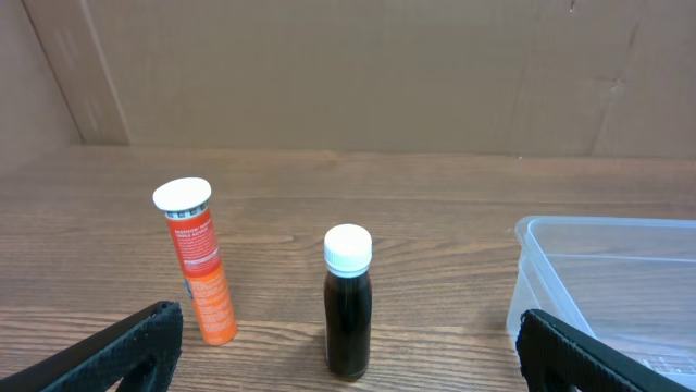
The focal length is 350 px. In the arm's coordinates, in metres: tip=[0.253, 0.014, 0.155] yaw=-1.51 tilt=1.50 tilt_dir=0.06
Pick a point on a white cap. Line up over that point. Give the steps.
White cap: pixel (346, 240)
Where the gripper would land: below the picture
Error right in the picture ≈ 0.000 m
Error up in the picture ≈ 0.107 m
Picture right, in the arm's axes = (cos(yaw), sin(yaw)) = (cos(-1.51), sin(-1.51)) = (0.061, -0.998)
Picture up, in the arm's axes = (-sin(yaw), cos(yaw)) = (0.998, 0.061)
Move = error right × picture right + error up × picture up = 0.000 × (0.061, -0.998) + 0.107 × (0.998, 0.061) = (0.107, 0.007) m
Target = tip + move = (0.253, 0.014) + (0.107, 0.007) = (0.360, 0.021) m
Length of the move = √(0.107² + 0.007²) = 0.107 m
Already lined up (within 0.02 m)? 0.107 ≥ 0.02, so no
